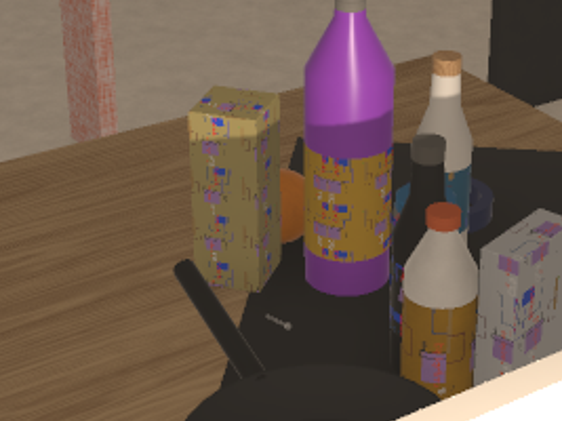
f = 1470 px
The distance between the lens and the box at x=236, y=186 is 1.5 metres.
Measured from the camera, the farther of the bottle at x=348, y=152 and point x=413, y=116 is point x=413, y=116.
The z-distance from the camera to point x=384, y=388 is 1.3 metres.
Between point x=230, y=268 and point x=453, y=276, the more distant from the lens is point x=230, y=268.
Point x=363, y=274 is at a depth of 1.5 metres.
